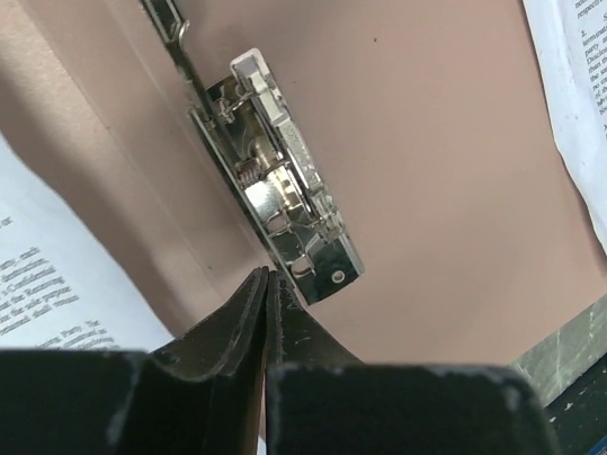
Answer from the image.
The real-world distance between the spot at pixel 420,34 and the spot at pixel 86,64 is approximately 12.0 centimeters.
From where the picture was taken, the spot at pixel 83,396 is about 3.1 centimeters away.
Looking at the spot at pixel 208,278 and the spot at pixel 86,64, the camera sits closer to the spot at pixel 86,64.
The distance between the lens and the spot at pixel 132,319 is 16.8 centimeters.
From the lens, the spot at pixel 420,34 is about 16.8 centimeters away.
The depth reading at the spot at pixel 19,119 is 13.3 centimeters.
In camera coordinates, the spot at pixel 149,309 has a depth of 16.9 centimeters.
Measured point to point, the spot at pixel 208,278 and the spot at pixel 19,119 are 8.5 centimeters apart.
